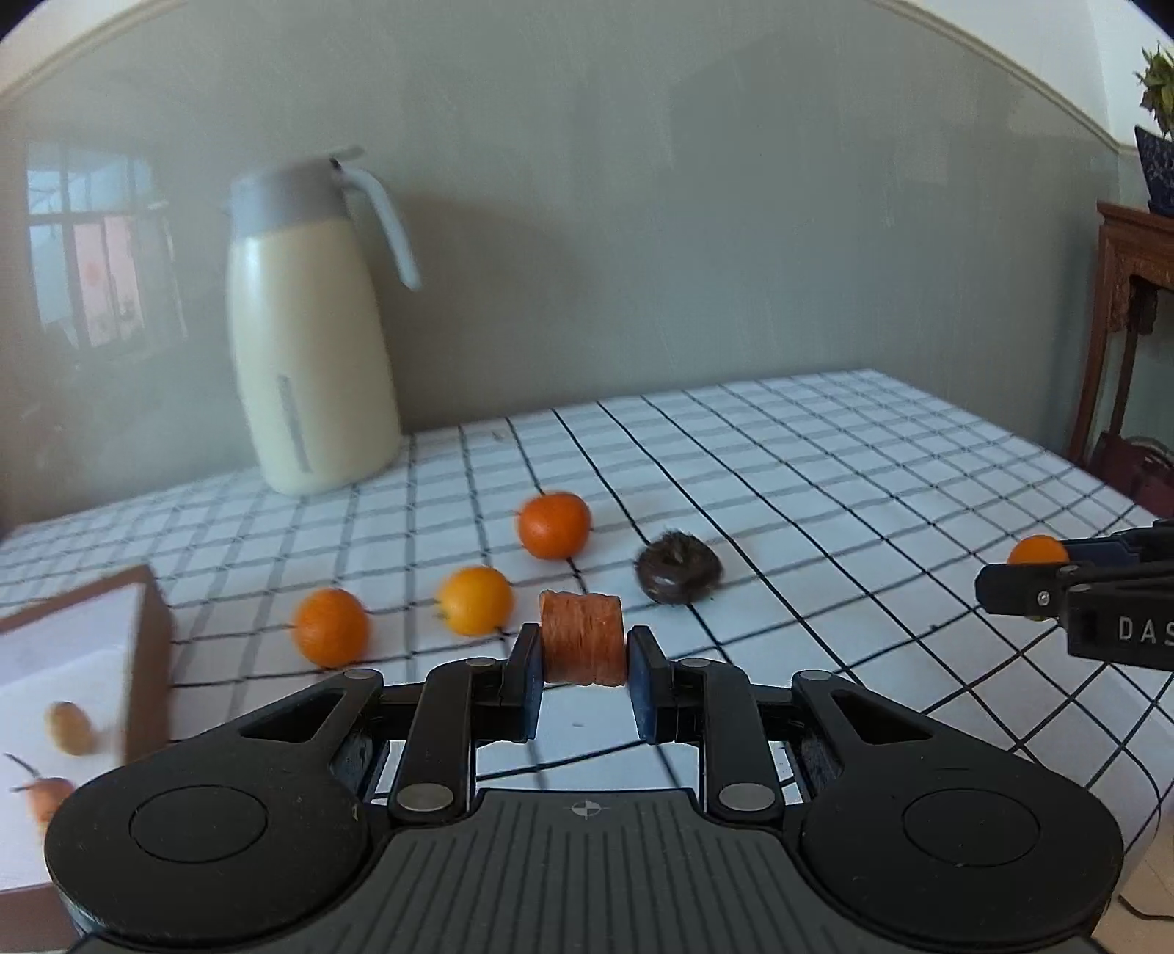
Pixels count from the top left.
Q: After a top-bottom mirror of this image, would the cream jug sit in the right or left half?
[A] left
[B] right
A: A
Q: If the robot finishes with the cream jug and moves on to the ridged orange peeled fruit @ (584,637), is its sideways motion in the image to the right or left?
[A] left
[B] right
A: B
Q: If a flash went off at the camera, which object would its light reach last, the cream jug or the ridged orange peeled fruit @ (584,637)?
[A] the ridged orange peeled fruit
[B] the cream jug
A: B
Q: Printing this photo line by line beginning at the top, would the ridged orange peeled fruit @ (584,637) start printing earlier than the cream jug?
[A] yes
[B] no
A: B
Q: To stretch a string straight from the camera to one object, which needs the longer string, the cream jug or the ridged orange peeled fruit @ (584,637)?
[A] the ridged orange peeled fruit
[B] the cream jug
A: B
